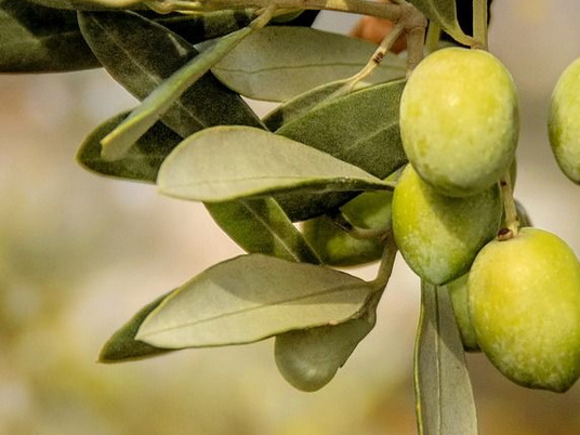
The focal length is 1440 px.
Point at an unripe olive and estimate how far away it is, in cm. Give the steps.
Location: (532, 308)
Opposite edges: (512, 237), (556, 391)
Size in pixels = √((556 − 512)² + (391 − 237)²) = 160 px
Actual size ≈ 2.3 cm
Depth = focal length × actual size ÷ size in pixels = 1440 × 2.3 ÷ 160 = 20.7 cm
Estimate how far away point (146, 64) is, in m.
0.21
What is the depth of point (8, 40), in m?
0.22
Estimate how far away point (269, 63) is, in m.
0.23
